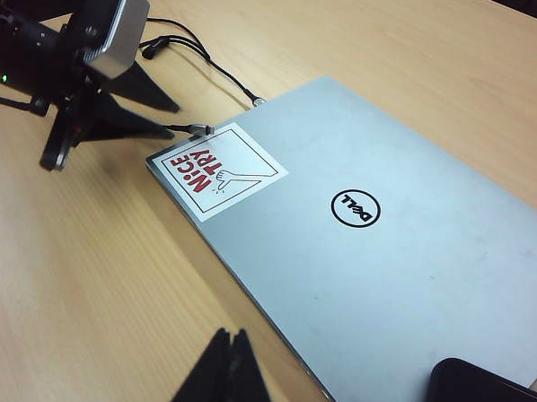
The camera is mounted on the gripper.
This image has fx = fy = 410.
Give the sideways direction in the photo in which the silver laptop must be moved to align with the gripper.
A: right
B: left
B
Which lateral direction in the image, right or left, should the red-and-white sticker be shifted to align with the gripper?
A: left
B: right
B
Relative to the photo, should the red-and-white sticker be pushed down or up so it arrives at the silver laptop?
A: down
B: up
A
